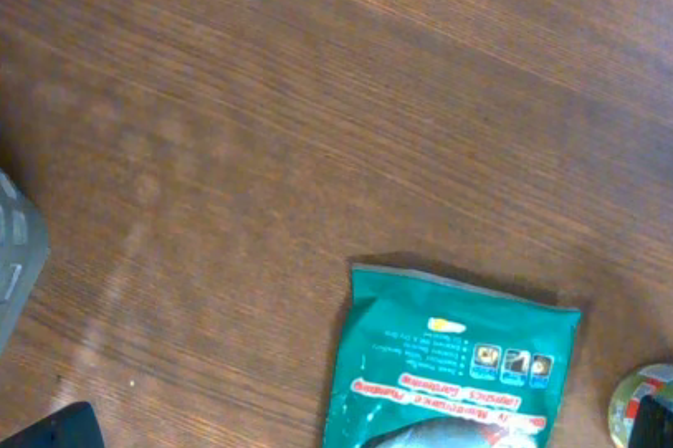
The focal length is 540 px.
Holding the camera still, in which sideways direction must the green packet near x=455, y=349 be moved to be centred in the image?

left

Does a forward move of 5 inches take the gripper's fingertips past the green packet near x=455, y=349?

No

